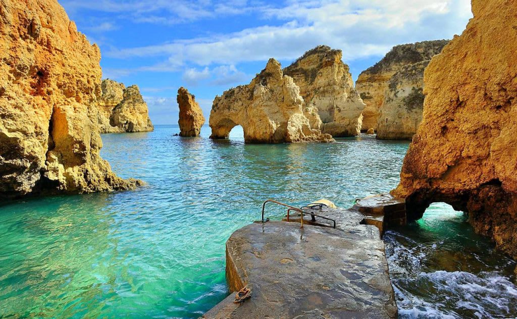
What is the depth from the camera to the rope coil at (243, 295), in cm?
313.1
